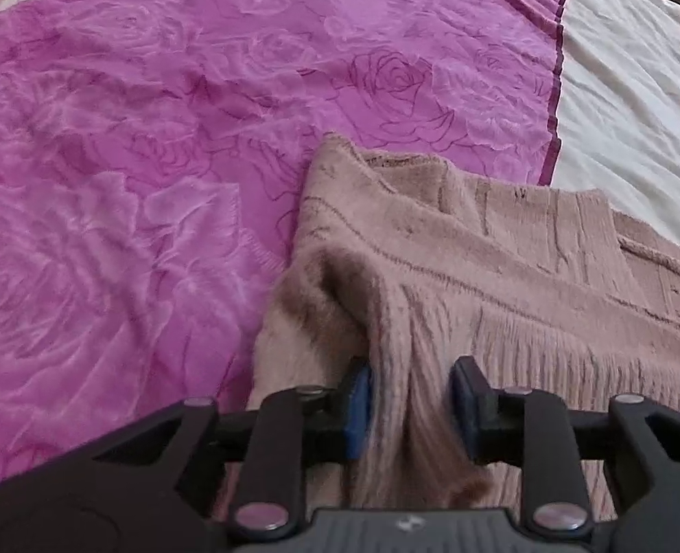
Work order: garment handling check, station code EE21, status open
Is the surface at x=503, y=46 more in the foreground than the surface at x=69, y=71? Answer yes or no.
No.
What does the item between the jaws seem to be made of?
It seems to be made of a soft, ribbed knit fabric.
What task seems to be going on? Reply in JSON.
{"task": "gripping a knitted garment, possibly to fold or move it"}
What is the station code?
EE21
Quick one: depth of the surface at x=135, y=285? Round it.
8 inches.
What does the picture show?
A black two-jawed gripper is pinching a fold of a dusty-pink knitted garment that lies on a purple, rose-patterned cloth beside a whitish fabric.
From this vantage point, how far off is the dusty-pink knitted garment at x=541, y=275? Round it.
10 inches.
